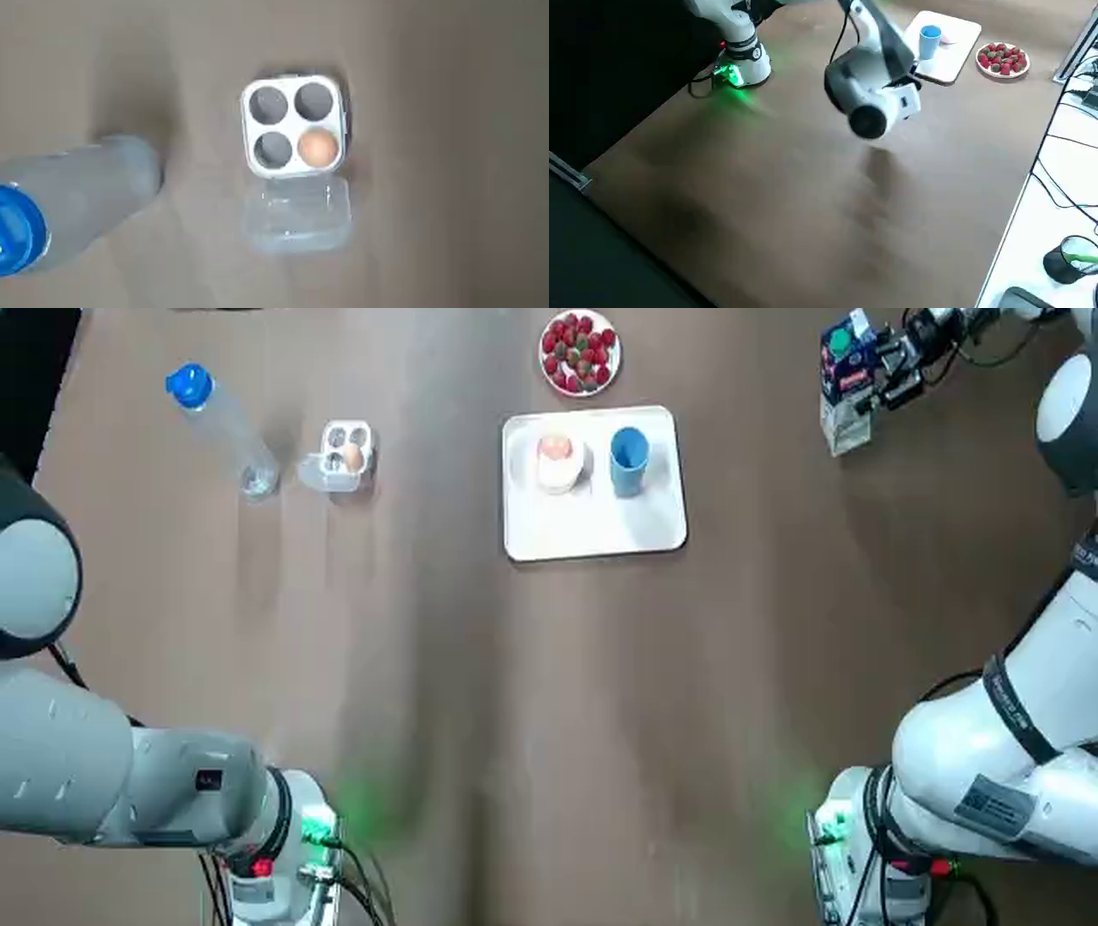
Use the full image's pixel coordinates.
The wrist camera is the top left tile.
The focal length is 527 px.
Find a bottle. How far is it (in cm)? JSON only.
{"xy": [33, 214], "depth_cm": 36.1}
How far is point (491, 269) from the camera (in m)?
0.607
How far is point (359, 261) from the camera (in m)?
0.606
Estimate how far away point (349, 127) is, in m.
0.571
